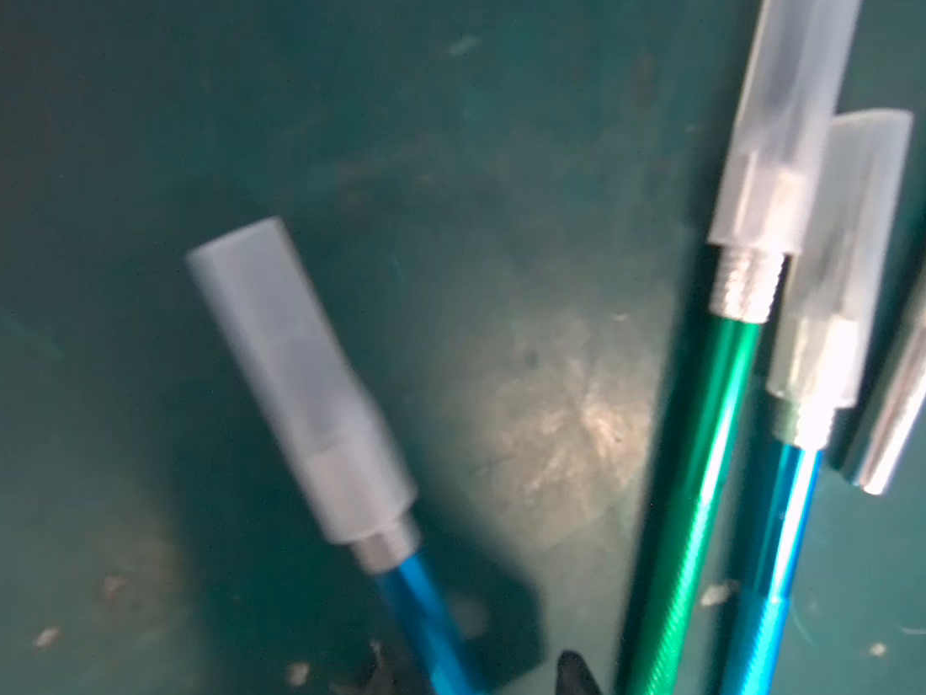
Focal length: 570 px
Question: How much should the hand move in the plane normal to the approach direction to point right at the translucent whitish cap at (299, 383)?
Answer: Left 2.5 centimetres, then up 4.6 centimetres.

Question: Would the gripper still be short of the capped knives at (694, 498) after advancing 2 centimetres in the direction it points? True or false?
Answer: False.

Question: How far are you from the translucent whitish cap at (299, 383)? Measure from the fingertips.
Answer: 5.3 centimetres.

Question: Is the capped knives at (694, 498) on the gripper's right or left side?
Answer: Right.

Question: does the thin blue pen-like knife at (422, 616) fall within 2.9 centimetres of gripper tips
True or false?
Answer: True.

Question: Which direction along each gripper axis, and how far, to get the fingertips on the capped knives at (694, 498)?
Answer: Right 3.6 centimetres, then up 2.4 centimetres, then forward 0.9 centimetres.

